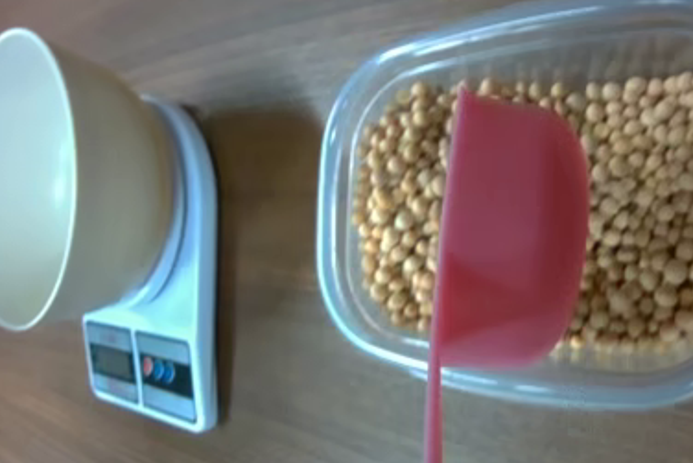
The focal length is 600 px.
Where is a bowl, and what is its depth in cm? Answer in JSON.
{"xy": [39, 174], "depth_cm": 40.6}
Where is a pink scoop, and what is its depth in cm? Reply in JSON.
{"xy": [518, 174], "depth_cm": 13.3}
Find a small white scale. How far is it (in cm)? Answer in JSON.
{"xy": [150, 334], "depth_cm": 40.3}
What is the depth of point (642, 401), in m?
0.162
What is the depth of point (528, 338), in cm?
13.6
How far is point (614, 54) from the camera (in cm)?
18.5
